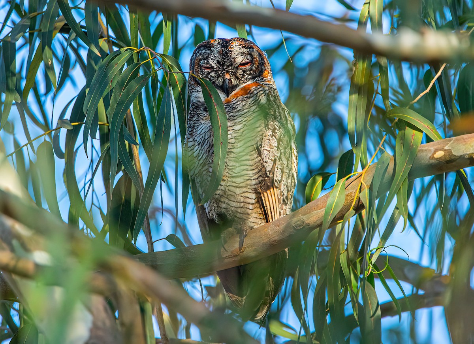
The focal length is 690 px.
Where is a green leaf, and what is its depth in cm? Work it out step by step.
Location: (156, 158)
Opposite edges: (134, 239), (168, 87)
Span in pixels = √((168 - 134)² + (239 - 87)²) = 156 px
Actual span ≈ 24.0 cm
Depth = focal length × actual span / span in pixels = 690 × 24.0 / 156 = 106.2 cm
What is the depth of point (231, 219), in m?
1.391
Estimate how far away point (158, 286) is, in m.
0.681
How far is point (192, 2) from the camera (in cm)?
65.6
